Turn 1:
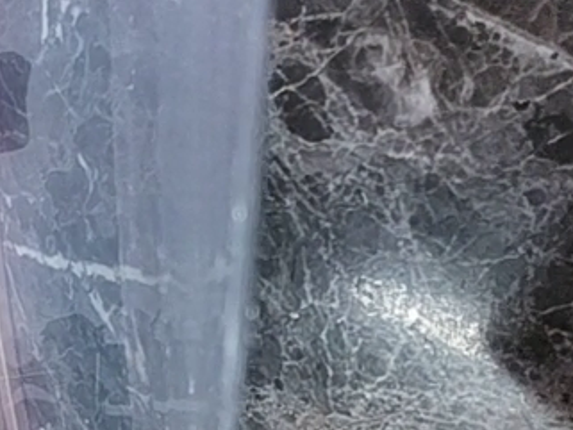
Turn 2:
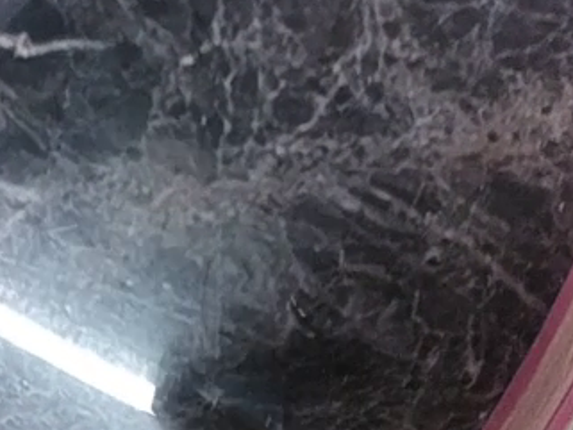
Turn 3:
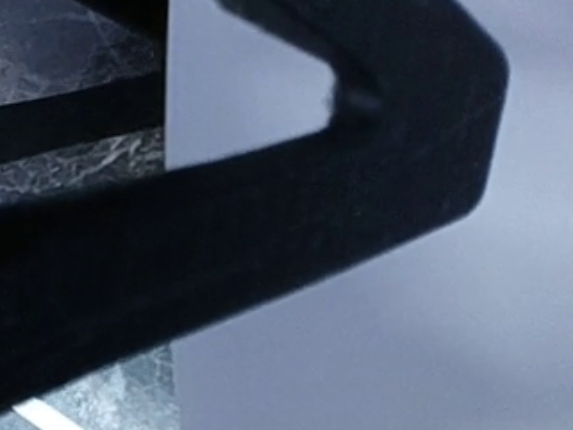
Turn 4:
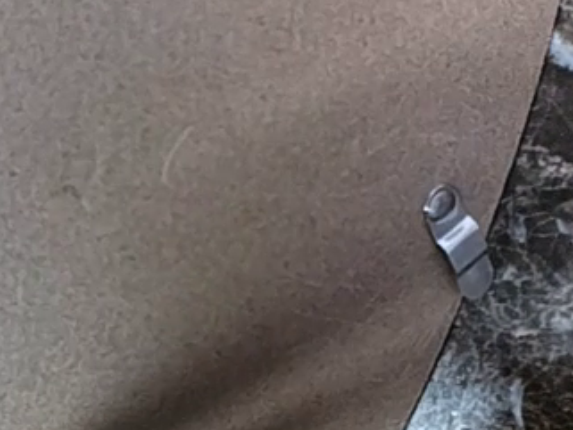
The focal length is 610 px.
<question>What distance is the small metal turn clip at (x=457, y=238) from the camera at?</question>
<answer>104mm</answer>
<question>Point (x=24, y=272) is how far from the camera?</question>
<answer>81mm</answer>
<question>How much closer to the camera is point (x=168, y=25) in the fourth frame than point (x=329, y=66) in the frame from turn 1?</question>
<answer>38mm</answer>
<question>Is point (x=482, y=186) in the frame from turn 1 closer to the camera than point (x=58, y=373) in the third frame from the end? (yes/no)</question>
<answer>Yes</answer>
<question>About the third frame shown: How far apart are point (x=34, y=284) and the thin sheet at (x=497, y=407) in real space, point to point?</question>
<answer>124mm</answer>
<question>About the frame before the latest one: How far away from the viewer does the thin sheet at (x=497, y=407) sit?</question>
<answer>135mm</answer>
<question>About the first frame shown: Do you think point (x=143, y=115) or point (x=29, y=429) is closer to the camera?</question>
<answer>Point (x=143, y=115)</answer>
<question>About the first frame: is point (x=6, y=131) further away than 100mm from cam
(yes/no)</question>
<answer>Yes</answer>
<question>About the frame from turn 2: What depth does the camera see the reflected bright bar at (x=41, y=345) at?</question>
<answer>127mm</answer>
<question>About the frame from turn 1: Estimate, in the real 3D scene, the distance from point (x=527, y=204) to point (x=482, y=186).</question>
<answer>9mm</answer>
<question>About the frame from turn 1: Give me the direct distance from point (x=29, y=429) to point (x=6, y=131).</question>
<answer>189mm</answer>
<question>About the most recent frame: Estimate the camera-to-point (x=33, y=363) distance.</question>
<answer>84mm</answer>
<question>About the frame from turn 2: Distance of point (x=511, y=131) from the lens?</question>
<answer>114mm</answer>
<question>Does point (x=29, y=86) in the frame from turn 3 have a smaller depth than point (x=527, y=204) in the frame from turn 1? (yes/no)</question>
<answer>No</answer>
